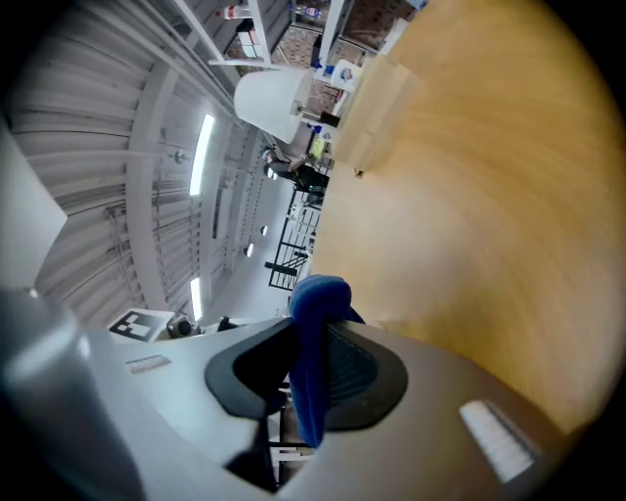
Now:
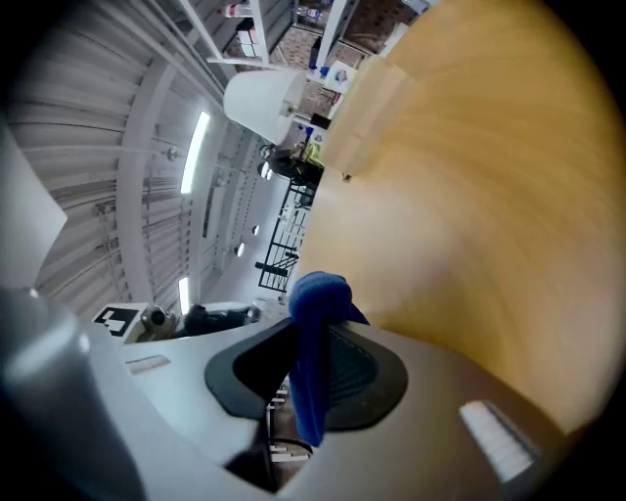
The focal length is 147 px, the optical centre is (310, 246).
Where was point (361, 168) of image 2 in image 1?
[373, 164]
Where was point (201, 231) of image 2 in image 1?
[210, 232]
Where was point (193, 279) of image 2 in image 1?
[204, 280]
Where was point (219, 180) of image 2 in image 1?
[226, 182]
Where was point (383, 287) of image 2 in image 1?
[402, 274]
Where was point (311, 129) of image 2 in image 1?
[319, 127]
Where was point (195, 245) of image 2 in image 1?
[205, 246]
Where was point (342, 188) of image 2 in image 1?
[355, 184]
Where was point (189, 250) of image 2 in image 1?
[199, 251]
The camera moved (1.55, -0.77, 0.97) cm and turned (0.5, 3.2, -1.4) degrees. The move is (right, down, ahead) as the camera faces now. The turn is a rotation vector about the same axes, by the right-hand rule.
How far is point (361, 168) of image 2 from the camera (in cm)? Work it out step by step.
Same point in image 1: (373, 164)
Lens distortion: too large to triangulate
Depth ≈ 26.3 cm
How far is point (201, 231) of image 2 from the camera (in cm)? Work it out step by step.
Same point in image 1: (210, 232)
Lens distortion: too large to triangulate
Depth ≈ 303.2 cm
